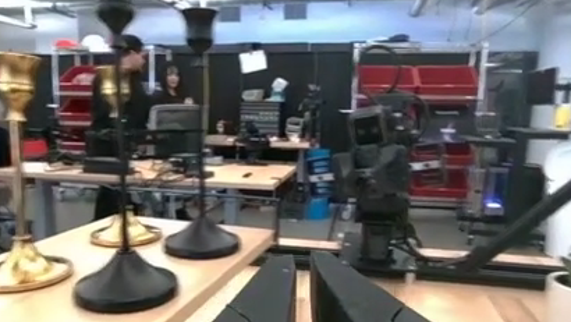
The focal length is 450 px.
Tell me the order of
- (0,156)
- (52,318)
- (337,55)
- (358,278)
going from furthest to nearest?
(337,55) > (0,156) > (52,318) > (358,278)

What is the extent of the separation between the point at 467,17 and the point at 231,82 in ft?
8.017

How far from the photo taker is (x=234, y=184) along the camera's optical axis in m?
2.044

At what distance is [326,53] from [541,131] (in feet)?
6.643

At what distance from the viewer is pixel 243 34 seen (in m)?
4.947

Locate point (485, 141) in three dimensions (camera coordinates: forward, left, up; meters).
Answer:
(4.343, -1.872, 0.177)

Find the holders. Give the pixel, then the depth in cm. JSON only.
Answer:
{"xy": [127, 282], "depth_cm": 27.8}

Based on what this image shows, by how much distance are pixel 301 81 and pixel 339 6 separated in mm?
973

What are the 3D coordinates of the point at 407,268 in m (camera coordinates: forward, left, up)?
(0.737, -0.199, -0.176)

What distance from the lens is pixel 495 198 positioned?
4.411 metres

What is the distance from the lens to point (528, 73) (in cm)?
444.6

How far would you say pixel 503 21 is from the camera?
4616 millimetres

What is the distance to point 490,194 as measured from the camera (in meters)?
4.446

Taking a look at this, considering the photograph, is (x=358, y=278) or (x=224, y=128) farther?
(x=224, y=128)

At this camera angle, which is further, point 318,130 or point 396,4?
point 396,4

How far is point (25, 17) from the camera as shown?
4.866 meters

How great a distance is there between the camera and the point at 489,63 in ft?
15.182

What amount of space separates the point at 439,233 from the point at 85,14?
434.2 cm
